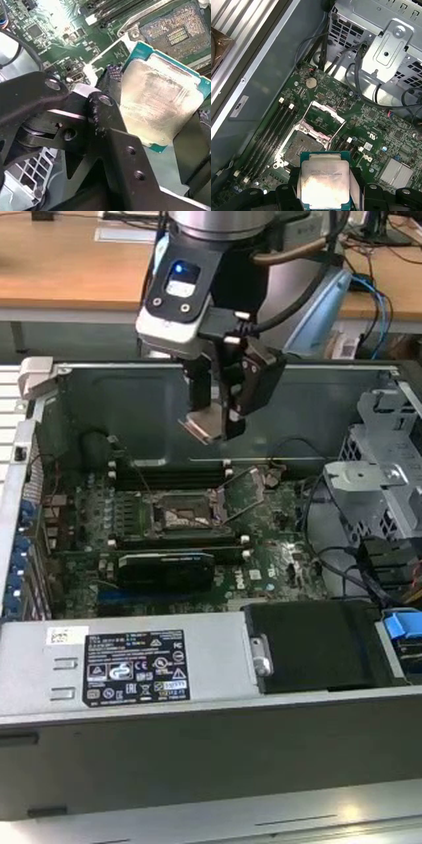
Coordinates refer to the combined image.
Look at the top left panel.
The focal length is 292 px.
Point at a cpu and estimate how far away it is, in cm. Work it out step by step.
Position in the image: (162, 105)
Edge pixels: (120, 79), (189, 119)
Span in the image = √((189 - 120)² + (119 - 79)²) = 80 px
Physical span ≈ 4.2 cm
Distance from the camera = focal length · physical span / span in the image = 292 · 4.2 / 80 = 15.3 cm
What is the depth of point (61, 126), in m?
0.105
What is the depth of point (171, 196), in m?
0.088
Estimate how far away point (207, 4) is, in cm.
26.6
